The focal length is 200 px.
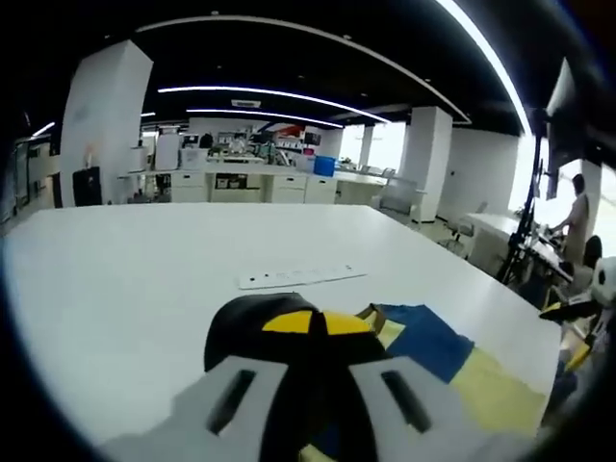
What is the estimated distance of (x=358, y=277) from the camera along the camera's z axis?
455mm

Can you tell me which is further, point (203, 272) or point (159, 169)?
point (159, 169)

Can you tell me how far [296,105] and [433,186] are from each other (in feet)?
15.428

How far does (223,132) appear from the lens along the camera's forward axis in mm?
5333

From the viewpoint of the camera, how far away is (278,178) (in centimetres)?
225.3

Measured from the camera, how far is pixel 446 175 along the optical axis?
4495 mm

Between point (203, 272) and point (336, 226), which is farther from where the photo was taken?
point (336, 226)

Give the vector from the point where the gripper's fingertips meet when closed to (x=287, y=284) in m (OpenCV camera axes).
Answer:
(-0.055, 0.068, 0.273)

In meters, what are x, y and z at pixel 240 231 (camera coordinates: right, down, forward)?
(-0.237, 0.018, 0.606)

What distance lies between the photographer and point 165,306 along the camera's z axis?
26.0 cm

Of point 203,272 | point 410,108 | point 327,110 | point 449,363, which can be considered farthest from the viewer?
point 327,110

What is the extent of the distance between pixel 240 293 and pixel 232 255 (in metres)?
0.146

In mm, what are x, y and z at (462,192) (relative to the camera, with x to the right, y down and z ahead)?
(3671, -843, 4061)

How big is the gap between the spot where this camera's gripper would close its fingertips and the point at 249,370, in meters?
0.074

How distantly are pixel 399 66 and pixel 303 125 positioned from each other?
3.837 metres

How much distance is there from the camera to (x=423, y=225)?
395.0cm

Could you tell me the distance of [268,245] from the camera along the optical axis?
0.545 m

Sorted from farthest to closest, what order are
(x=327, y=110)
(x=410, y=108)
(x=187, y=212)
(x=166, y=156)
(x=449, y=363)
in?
(x=327, y=110), (x=410, y=108), (x=166, y=156), (x=187, y=212), (x=449, y=363)

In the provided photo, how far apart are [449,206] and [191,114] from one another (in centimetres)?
807.1

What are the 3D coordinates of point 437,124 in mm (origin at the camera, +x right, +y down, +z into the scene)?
(2717, -2255, 3523)

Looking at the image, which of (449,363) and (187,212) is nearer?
(449,363)

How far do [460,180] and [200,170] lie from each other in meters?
5.408

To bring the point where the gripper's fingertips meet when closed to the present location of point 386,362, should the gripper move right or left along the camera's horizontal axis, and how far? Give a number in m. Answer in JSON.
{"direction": "right", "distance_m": 0.027}

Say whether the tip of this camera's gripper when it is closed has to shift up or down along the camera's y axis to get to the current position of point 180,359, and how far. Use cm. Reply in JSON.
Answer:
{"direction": "down", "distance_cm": 12.9}

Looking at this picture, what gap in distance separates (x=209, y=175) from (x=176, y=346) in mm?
2362

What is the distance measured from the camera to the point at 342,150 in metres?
5.883

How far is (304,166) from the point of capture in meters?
2.877
